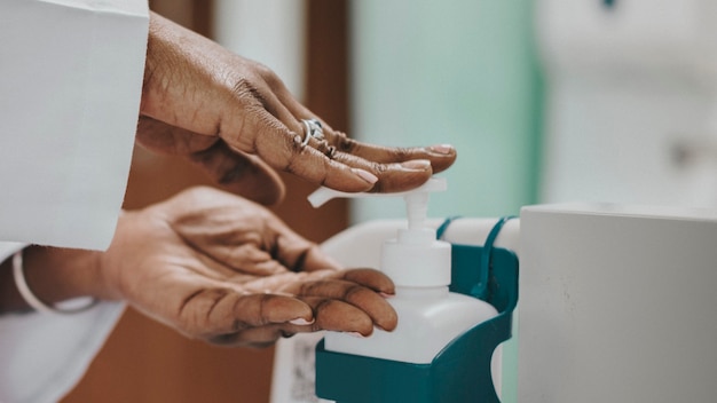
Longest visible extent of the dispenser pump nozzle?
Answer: Approximately 79 mm.
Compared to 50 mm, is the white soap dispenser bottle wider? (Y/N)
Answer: Y
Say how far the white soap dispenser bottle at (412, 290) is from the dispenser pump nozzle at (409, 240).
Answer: I'd say 25 mm.
